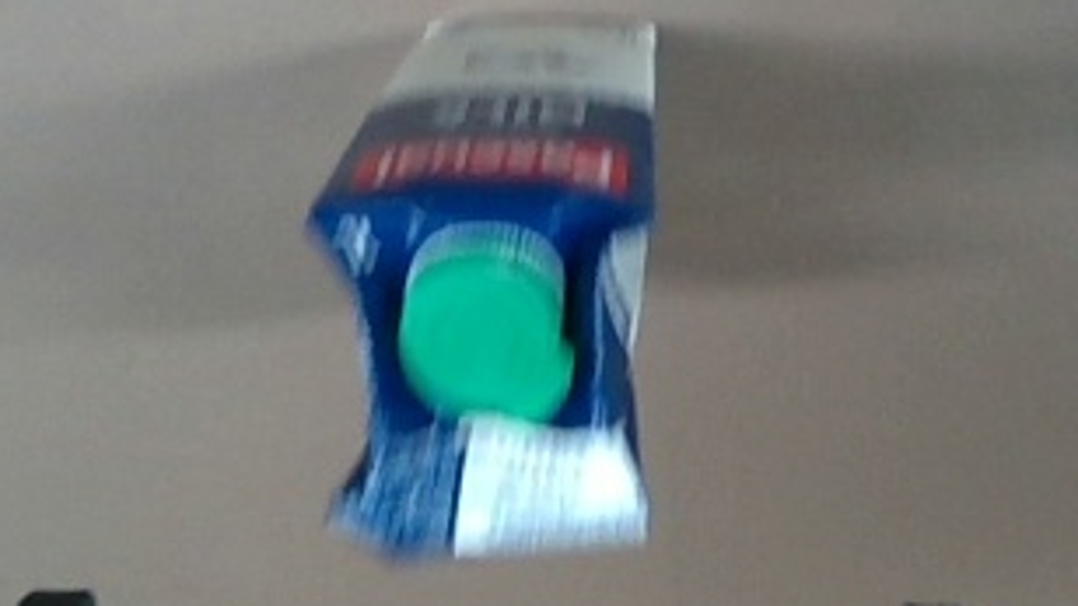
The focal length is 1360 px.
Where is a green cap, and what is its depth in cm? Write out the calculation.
Position in the image: (484, 345)
Edge pixels: (486, 225), (486, 411)
Span in the image = 411 - 225 = 186 px
Real span ~ 3.5 cm
Depth = focal length * real span / span in the image = 1360 * 3.5 / 186 = 25.6 cm
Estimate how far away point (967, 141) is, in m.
0.45
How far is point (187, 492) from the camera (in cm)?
49.3
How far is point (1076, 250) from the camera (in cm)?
46.2
